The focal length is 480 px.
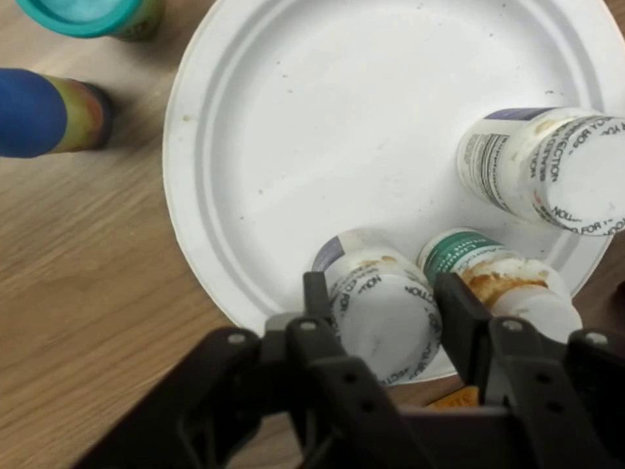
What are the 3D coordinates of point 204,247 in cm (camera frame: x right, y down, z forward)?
(-5.3, 0.6, 23.0)

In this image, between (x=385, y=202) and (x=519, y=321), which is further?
(x=385, y=202)

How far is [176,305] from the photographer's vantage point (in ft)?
0.836

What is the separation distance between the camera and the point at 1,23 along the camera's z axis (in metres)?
0.219

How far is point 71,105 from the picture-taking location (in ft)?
0.605

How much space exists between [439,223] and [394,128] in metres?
0.055

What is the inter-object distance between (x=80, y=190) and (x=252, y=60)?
0.356 ft

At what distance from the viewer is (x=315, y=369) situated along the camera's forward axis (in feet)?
0.327

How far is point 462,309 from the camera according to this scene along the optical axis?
142 millimetres

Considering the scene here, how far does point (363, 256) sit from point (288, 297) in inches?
3.19

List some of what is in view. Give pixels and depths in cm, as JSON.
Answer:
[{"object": "green-label bottle", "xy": [496, 280], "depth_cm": 17.6}, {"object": "white bottle", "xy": [388, 329], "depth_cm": 16.0}]

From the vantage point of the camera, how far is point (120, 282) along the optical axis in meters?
0.250

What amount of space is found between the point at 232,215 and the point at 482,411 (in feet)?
0.545

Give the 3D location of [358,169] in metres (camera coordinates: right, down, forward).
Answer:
(0.023, -0.033, 0.241)

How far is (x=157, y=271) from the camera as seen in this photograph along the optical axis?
250mm

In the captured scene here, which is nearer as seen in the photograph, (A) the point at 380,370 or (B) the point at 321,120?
(A) the point at 380,370

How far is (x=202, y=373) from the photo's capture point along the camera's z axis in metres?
0.103

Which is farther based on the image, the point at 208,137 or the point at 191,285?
the point at 191,285
